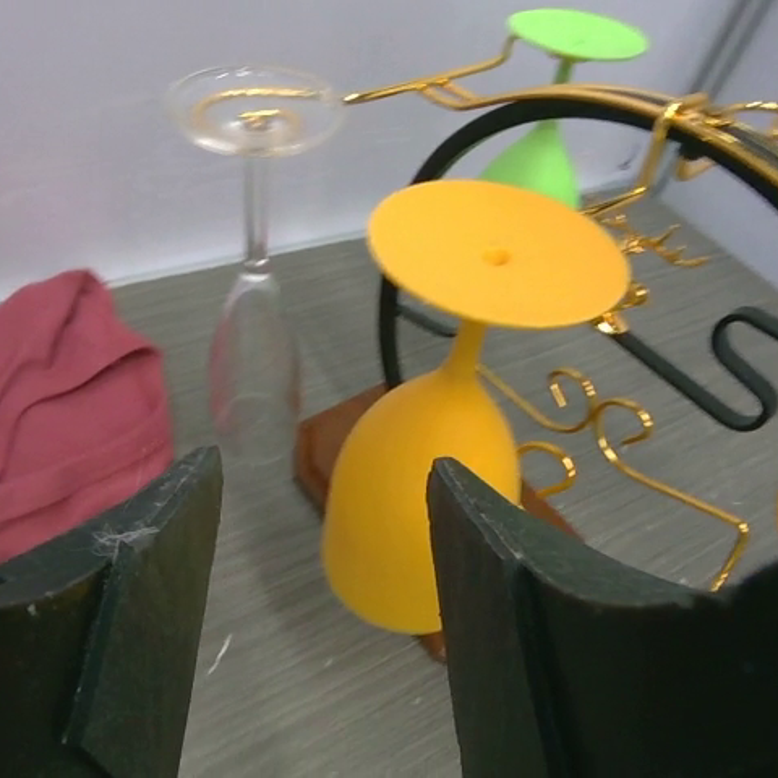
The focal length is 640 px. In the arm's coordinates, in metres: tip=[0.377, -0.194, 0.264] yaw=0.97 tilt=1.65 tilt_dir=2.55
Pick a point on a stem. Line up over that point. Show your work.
Stem: pixel (255, 219)
Spot straight below the gripper: (266, 753)
Gap right in the picture ≈ -0.028 m
Gap up in the picture ≈ 0.164 m
Picture right, in the arm's axes = (cos(yaw), sin(yaw)) = (cos(0.97), sin(0.97)) = (0.565, 0.825)
Picture up, in the arm's axes = (-sin(yaw), cos(yaw)) = (-0.825, 0.565)
Move = gap right × picture right + gap up × picture up = -0.028 × (0.565, 0.825) + 0.164 × (-0.825, 0.565) = (-0.151, 0.070) m
Goal = tip + move = (0.377, -0.194) + (-0.151, 0.070) = (0.226, -0.124) m
Distance to move = √((-0.151)² + 0.070²) = 0.166 m
Lined up before moving (within 0.02 m)? 0.166 ≥ 0.02, so no
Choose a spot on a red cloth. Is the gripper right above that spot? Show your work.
Red cloth: pixel (10, 420)
Spot straight below the gripper: (266, 753)
Gap right in the picture ≈ -0.181 m
Gap up in the picture ≈ 0.177 m
Picture right, in the arm's axes = (cos(yaw), sin(yaw)) = (cos(0.97), sin(0.97)) = (0.565, 0.825)
Picture up, in the arm's axes = (-sin(yaw), cos(yaw)) = (-0.825, 0.565)
Move = gap right × picture right + gap up × picture up = -0.181 × (0.565, 0.825) + 0.177 × (-0.825, 0.565) = (-0.248, -0.049) m
Goal = tip + move = (0.377, -0.194) + (-0.248, -0.049) = (0.129, -0.243) m
Distance to move = √((-0.248)² + (-0.049)²) = 0.253 m
Lined up (within 0.02 m)? 0.253 ≥ 0.02, so no
